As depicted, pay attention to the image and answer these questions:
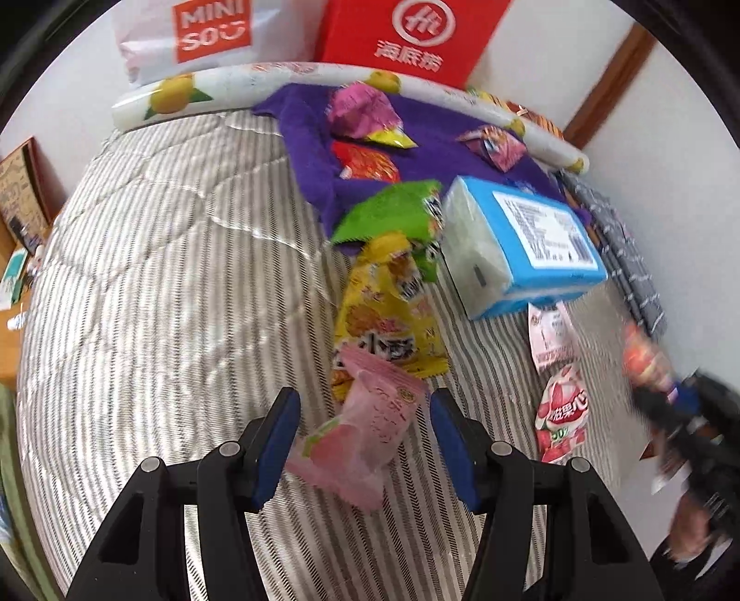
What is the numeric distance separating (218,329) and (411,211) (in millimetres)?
125

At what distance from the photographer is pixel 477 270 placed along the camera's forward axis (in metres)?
0.175

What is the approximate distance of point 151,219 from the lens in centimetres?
16.0

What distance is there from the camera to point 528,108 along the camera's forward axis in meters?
0.461

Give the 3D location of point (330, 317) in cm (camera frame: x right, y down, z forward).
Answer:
(-2.1, -0.2, 16.7)

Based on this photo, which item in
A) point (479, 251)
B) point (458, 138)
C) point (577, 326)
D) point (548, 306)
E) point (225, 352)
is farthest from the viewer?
point (458, 138)

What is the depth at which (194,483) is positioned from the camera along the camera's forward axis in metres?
0.062

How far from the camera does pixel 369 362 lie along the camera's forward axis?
0.133 m

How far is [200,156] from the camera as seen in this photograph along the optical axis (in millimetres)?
200

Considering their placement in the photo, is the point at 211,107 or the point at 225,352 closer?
the point at 225,352

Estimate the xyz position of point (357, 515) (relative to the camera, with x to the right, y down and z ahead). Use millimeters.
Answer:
(-4, 100, 122)

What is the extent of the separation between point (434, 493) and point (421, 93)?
420mm

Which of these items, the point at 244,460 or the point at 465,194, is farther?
the point at 465,194

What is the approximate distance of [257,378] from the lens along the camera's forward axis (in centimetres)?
14.0

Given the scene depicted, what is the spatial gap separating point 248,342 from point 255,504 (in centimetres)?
10.0

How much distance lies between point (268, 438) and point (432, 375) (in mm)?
108

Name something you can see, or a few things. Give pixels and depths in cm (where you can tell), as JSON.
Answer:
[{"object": "white plastic MINISO shopping bag", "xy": [194, 37]}, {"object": "grey-and-white striped quilted cover", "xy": [162, 276], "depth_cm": 14.7}, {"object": "yellow crisp bag", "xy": [383, 315], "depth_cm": 13.3}, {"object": "purple towel", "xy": [315, 153], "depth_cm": 17.3}, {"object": "pink soft snack packet", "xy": [365, 431], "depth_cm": 11.8}, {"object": "white round logo", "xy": [406, 32]}]

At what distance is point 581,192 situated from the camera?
1.094 ft
